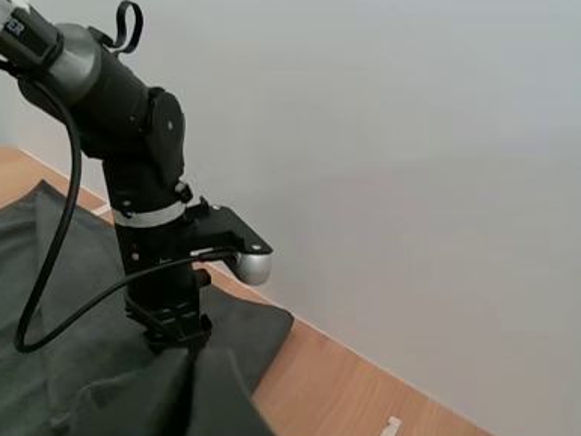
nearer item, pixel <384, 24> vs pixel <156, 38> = pixel <384, 24>
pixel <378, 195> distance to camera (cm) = 59.8
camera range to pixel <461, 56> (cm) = 51.5
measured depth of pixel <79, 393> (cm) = 50.7
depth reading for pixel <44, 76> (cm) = 36.9
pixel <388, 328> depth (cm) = 64.9
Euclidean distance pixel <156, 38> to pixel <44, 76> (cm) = 30.7
